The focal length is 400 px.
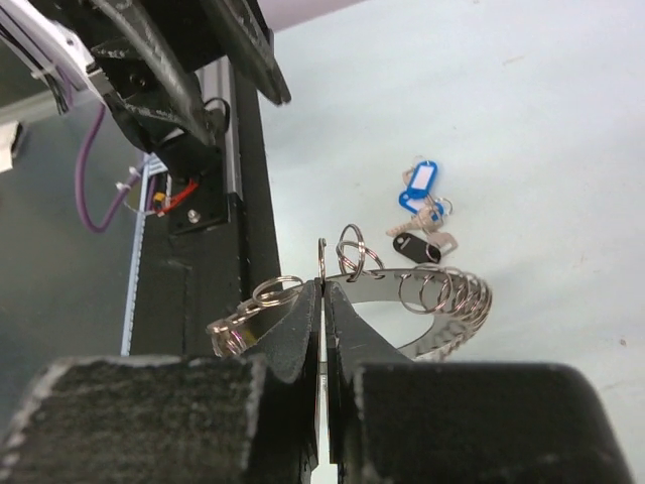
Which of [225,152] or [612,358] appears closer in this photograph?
[612,358]

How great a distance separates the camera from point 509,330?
308mm

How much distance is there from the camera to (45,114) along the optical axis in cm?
67.9

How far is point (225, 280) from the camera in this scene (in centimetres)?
39.8

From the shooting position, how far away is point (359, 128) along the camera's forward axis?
464 mm

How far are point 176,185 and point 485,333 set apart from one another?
377 mm

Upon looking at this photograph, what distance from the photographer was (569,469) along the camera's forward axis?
0.029m

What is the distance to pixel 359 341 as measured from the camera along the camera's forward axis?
88 millimetres

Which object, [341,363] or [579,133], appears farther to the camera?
[579,133]

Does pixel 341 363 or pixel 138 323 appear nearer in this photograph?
pixel 341 363

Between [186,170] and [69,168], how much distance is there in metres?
0.244

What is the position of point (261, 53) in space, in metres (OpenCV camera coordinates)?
(-0.020, -0.058, 0.120)

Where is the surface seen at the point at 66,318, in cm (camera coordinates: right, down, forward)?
(-28.6, 8.1, 42.7)

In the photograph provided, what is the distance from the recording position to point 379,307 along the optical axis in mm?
346

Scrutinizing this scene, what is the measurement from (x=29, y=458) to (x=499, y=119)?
0.464 metres

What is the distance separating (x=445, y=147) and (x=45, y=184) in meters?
0.557

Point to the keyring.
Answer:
[455, 298]

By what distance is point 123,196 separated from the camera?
0.501 metres
